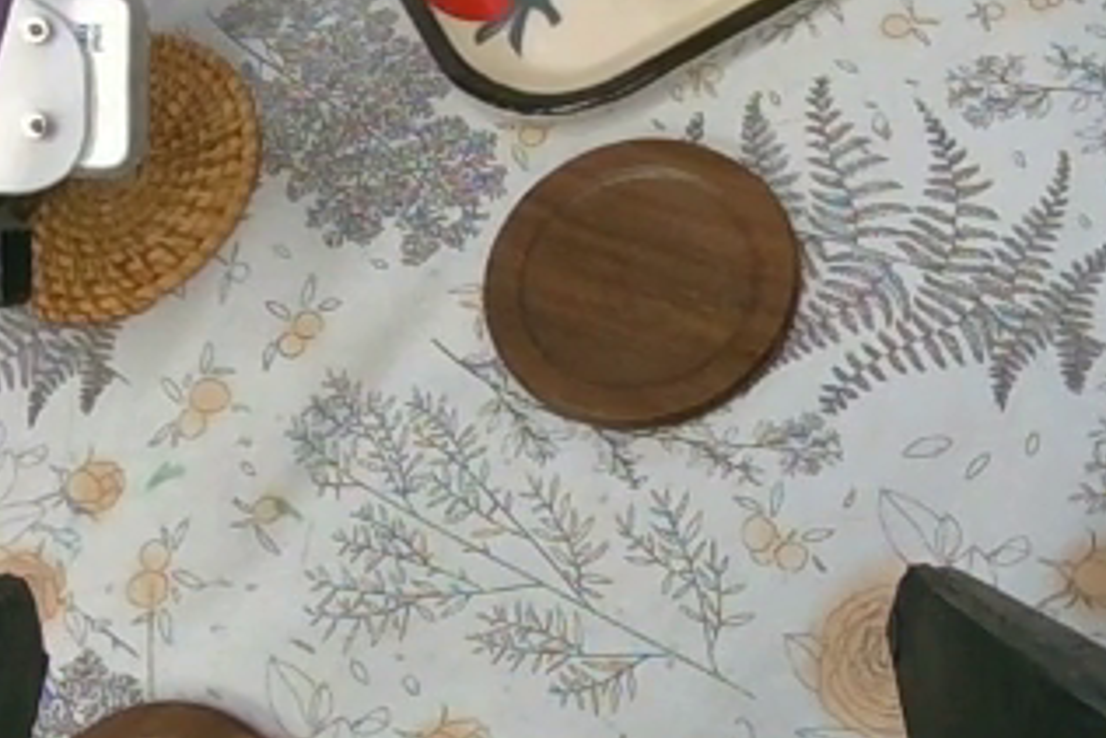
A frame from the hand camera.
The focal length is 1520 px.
direct distance the woven coaster at [134, 232]–the dark brown coaster at [638, 295]: 0.165m
the dark brown coaster at [638, 295] - width: 0.088m
